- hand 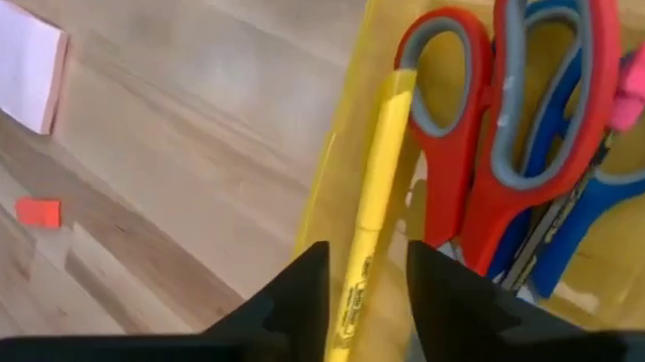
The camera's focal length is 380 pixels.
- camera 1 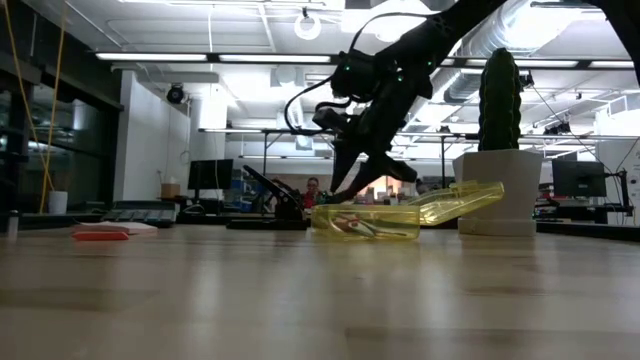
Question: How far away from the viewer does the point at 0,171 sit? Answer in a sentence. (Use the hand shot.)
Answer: The z-distance from the camera to the point at 0,171 is 32.5 cm.

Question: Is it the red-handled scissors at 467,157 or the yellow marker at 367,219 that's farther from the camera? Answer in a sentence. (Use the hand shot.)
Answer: Out of the red-handled scissors at 467,157 and the yellow marker at 367,219, the one further from the camera is the yellow marker.

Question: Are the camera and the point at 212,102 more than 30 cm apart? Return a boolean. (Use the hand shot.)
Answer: False

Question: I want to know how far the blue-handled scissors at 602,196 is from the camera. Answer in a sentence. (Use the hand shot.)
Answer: The camera sees the blue-handled scissors at 602,196 at a depth of 11.7 cm.

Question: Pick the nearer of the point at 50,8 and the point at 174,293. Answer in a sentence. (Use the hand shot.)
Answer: Of the point at 174,293 and the point at 50,8, the one nearer the lens is the point at 174,293.

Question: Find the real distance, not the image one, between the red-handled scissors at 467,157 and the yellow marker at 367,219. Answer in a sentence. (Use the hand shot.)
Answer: The yellow marker at 367,219 lies at a distance from the red-handled scissors at 467,157 of about 4.9 cm.

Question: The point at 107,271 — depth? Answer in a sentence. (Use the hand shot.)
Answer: In camera coordinates, the point at 107,271 has a depth of 26.6 cm.

